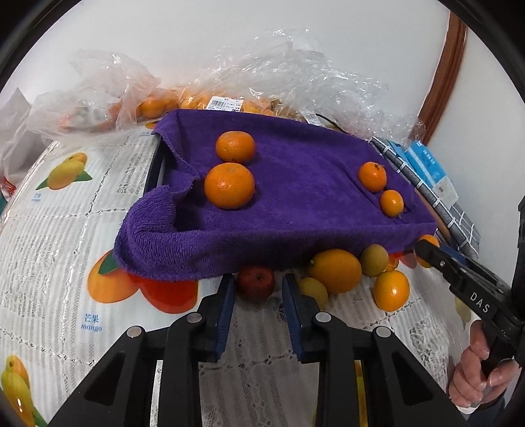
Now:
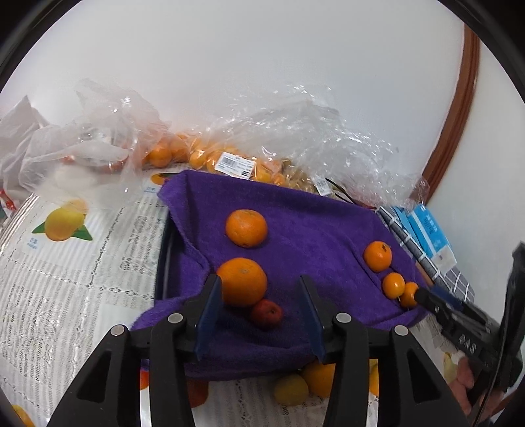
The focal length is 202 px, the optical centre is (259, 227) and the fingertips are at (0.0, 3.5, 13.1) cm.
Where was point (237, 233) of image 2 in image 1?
[226, 149]
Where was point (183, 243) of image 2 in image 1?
[174, 160]
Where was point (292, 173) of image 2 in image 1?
[281, 109]
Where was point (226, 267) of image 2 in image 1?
[214, 169]
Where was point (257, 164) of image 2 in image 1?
[245, 102]
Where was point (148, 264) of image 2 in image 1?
[143, 186]
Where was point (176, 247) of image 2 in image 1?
[169, 166]
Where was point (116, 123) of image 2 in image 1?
[109, 78]
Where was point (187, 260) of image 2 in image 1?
[179, 174]
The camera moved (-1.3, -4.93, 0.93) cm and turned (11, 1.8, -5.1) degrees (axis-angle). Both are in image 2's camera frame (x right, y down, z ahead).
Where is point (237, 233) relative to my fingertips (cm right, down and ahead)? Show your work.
In image 1: (226, 149)
Lens distortion: too large to triangulate
Depth by eye ≈ 19.1 cm
Right of the camera = (x - centre x) * depth / focal length = (237 - 259) * 19.1 / 202 = -2.1 cm
Down from the camera = (y - centre y) * depth / focal length = (233 - 227) * 19.1 / 202 = 0.6 cm
From the fingertips = (right, down, depth) - fingertips = (-2.1, 0.6, 19.1) - (0.0, 3.5, 13.1) = (-2.1, -2.9, 6.0) cm
Between the fingers? no
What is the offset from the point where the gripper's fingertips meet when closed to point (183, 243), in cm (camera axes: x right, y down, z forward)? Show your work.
In image 1: (174, 160)
Lens distortion: too large to triangulate
Depth by eye ≈ 17.1 cm
Right of the camera ≈ -6.8 cm
Down from the camera ≈ 1.4 cm
From the fingertips = (right, down, depth) - fingertips = (-6.8, 1.4, 17.1) - (0.0, 3.5, 13.1) = (-6.8, -2.1, 4.0) cm
Between the fingers? no
